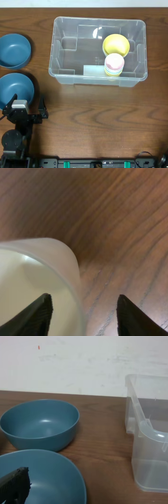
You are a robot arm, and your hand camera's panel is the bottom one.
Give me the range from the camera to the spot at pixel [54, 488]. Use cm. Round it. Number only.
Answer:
26
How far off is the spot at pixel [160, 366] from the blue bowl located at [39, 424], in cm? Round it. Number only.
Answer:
46
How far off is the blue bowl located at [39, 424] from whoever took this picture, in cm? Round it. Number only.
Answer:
42
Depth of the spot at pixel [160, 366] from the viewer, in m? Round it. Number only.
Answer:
0.53
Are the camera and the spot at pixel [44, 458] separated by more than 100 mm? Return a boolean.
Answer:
true
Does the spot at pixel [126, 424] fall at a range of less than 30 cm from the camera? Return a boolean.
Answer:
false
